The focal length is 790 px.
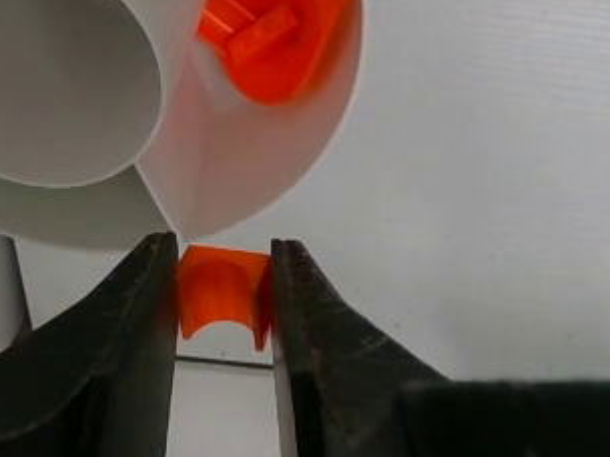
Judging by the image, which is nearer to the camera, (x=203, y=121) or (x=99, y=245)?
(x=99, y=245)

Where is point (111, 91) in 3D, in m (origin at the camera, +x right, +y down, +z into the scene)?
(-0.046, -0.032, 0.180)

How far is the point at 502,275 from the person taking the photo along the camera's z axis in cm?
35.6

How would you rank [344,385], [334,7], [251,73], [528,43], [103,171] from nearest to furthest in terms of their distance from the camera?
[344,385]
[103,171]
[334,7]
[251,73]
[528,43]

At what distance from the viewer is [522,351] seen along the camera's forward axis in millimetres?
387

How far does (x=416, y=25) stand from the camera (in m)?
0.278

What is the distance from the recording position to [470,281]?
0.359 metres

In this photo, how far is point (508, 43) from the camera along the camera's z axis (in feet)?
0.924

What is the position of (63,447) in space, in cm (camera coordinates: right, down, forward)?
(-2.1, 1.9, 6.9)

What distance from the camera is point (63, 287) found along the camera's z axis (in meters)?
0.377

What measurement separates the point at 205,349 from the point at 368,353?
1.044ft

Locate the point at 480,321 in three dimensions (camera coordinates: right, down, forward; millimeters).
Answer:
(81, 43, 375)

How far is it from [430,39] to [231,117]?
8.2 cm

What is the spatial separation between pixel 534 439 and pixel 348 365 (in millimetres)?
52

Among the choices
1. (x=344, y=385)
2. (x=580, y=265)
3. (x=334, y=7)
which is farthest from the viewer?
(x=580, y=265)

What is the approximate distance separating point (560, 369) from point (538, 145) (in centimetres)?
13.3

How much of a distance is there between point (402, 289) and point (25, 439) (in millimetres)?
314

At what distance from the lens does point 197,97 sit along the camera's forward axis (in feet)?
0.839

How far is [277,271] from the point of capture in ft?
0.420

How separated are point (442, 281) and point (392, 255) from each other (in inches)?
1.07

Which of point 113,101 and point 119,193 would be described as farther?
point 119,193

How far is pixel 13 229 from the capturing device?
0.732 ft

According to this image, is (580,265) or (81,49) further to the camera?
(580,265)
